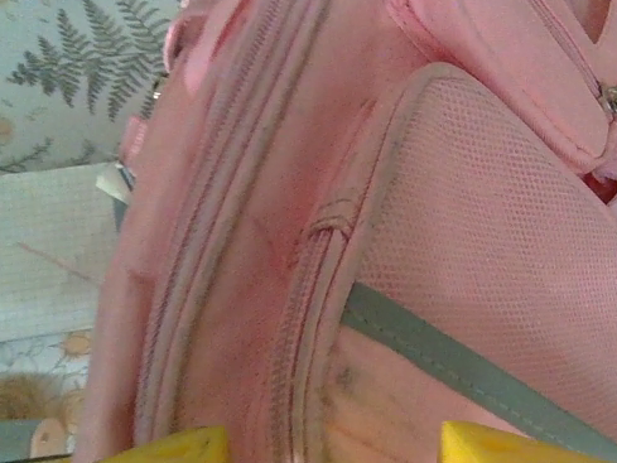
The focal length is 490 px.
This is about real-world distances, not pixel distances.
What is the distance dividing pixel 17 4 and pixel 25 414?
241mm

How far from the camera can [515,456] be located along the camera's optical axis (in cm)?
7.1

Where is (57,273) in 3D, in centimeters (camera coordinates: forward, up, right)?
(28.6, -2.4, -14.4)

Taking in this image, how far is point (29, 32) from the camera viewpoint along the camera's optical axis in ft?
1.00

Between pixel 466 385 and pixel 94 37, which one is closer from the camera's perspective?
pixel 466 385

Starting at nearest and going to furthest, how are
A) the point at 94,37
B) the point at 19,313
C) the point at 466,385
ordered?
1. the point at 466,385
2. the point at 19,313
3. the point at 94,37

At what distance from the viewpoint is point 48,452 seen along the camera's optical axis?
250 millimetres

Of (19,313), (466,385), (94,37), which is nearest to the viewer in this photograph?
(466,385)

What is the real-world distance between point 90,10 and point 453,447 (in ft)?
1.07

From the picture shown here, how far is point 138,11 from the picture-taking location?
0.31m

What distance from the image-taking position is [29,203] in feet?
0.95

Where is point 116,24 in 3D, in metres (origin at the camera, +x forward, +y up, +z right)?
(0.311, 0.126, -0.117)

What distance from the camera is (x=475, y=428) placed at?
8.2 cm

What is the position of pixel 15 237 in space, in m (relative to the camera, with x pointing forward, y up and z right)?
(0.287, -0.004, -0.168)

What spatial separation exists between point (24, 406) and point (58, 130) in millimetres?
159

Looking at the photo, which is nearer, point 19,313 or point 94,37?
point 19,313

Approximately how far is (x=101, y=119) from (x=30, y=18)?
75mm

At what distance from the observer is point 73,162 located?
0.30 meters

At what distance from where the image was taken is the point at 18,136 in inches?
11.66

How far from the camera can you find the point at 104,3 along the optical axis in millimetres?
312

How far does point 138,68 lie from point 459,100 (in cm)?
23.4

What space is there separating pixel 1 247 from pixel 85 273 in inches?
1.92
